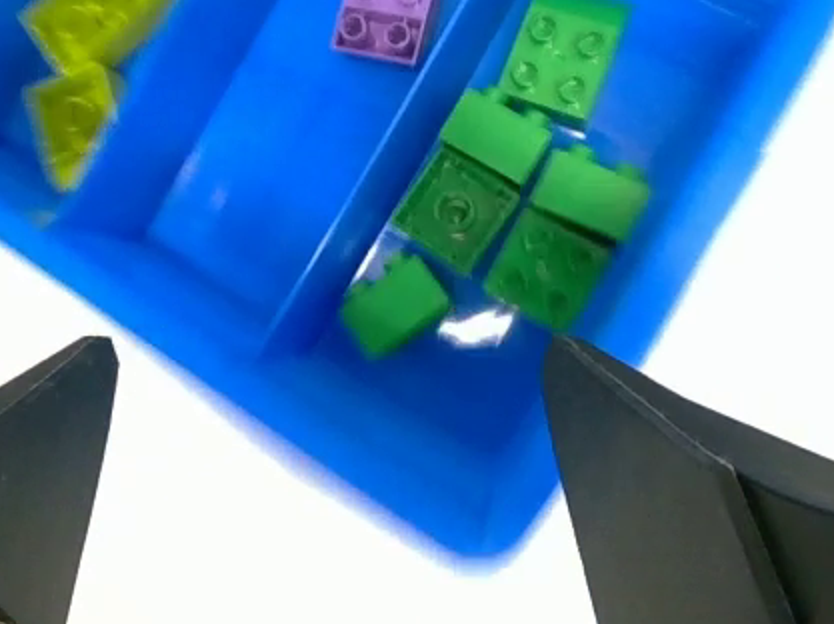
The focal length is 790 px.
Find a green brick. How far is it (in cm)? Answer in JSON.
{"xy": [389, 311], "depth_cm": 25.4}
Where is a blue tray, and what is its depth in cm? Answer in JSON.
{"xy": [251, 173], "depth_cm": 30.3}
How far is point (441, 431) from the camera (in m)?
0.274
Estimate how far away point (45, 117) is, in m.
0.302
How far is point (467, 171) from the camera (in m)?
0.262
